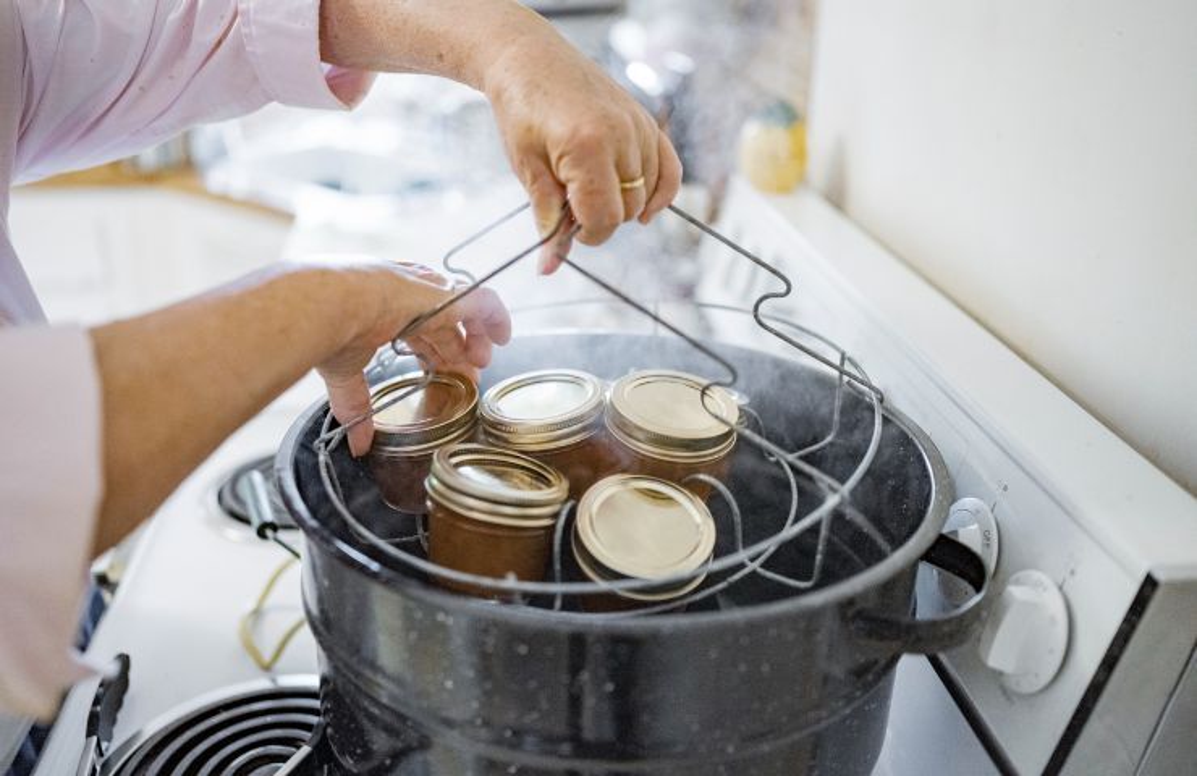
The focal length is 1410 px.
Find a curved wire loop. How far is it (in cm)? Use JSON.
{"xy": [744, 430], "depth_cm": 77.0}
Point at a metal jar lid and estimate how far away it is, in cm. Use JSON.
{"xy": [497, 485], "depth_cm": 76.8}
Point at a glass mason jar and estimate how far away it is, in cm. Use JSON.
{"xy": [492, 514], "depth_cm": 73.8}
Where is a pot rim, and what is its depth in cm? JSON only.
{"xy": [630, 626], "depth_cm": 65.2}
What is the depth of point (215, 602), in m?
1.060
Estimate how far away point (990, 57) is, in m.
0.996
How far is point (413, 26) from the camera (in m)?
0.895
